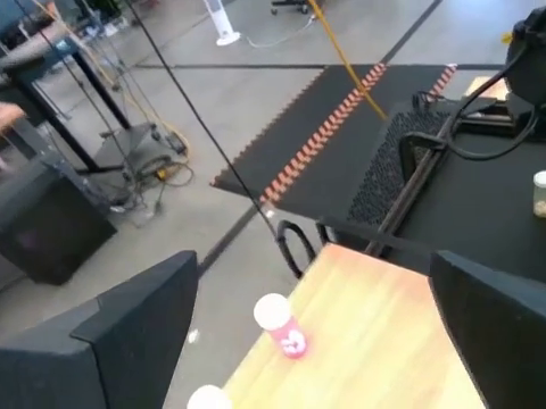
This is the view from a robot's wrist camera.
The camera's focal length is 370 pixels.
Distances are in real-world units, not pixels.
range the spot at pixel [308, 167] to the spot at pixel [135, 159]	1.48m
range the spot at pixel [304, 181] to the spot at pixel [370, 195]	1.04m
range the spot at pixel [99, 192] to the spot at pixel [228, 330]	1.49m
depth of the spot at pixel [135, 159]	2.87m
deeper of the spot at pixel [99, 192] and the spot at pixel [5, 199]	The spot at pixel [99, 192]
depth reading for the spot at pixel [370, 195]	1.01m
